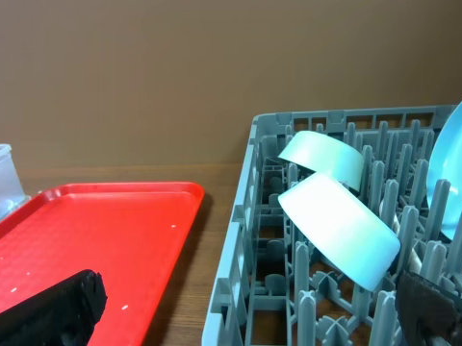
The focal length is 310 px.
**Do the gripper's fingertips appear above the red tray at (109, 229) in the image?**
Nope

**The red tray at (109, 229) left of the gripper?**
Yep

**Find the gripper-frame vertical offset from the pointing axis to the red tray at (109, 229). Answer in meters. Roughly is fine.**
0.19 meters down

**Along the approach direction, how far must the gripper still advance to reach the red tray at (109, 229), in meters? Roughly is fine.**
0.30 meters

